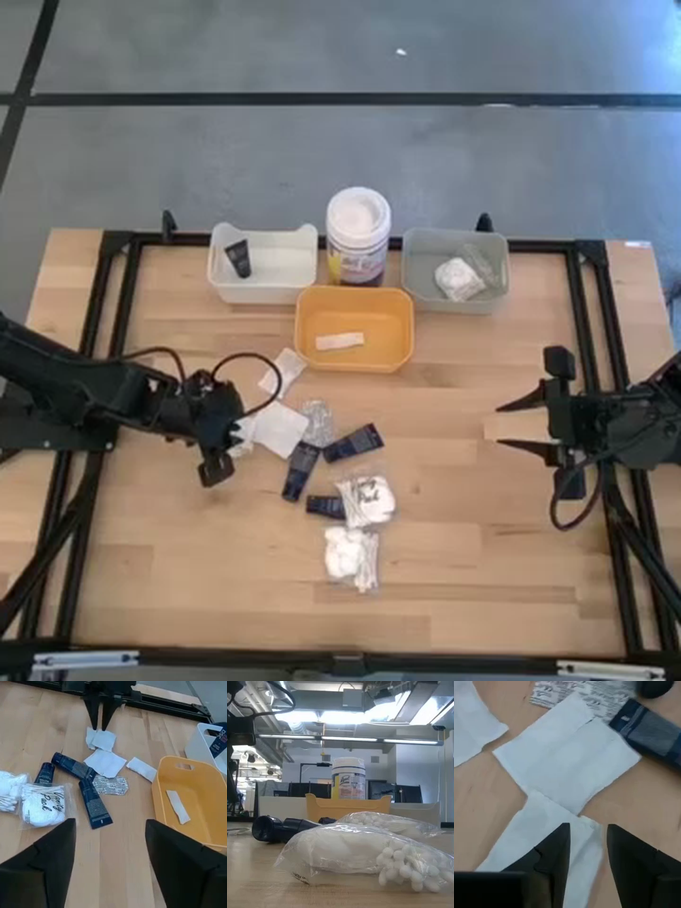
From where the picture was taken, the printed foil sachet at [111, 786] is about 46.4 centimeters away.
